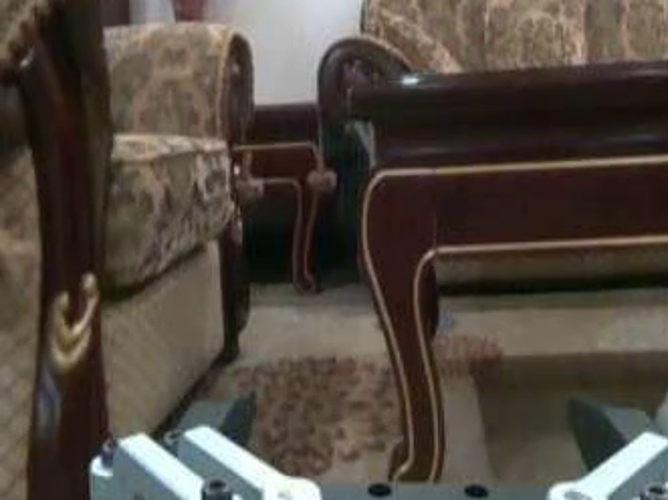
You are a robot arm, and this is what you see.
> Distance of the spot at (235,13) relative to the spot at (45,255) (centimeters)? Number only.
223.8
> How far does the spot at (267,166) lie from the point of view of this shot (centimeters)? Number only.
221.9
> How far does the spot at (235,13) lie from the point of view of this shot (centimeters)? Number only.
297.0
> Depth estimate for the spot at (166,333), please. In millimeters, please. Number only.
1276
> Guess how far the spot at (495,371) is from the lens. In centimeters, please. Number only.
153.0
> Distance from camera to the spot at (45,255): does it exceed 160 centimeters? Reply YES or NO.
NO.
